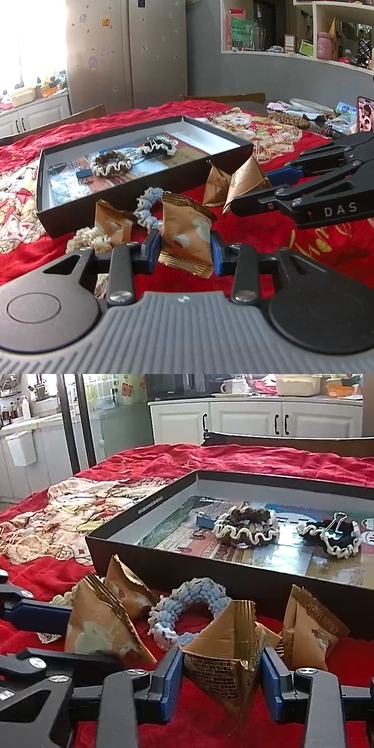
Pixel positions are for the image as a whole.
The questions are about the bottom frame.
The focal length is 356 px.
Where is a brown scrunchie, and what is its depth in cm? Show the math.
Pixel: (248, 527)
Edge pixels: (212, 529), (277, 523)
Apparent span = sqrt((277 - 212)^2 + (529 - 523)^2) = 65 px
Physical span: about 6.9 cm
Depth = focal length * physical span / apparent span = 356 * 6.9 / 65 = 37.8 cm
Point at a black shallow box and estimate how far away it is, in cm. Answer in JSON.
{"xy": [347, 608], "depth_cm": 22.8}
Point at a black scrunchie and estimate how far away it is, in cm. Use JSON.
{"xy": [333, 536], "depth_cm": 32.1}
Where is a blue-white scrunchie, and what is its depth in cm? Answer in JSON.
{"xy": [187, 603], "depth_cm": 26.8}
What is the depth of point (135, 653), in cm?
18.0
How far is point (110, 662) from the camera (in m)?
0.17
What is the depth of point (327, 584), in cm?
22.7
